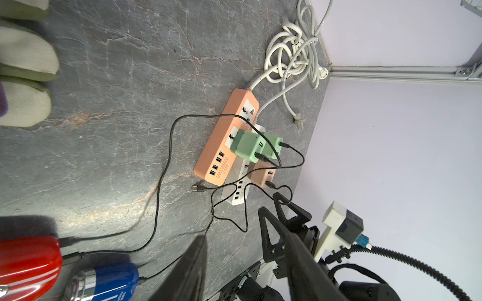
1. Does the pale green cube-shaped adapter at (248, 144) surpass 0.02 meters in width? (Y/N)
Y
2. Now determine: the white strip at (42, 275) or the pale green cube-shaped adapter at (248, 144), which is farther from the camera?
The more distant is the pale green cube-shaped adapter.
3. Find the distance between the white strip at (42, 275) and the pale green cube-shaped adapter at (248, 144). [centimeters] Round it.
~24 centimeters
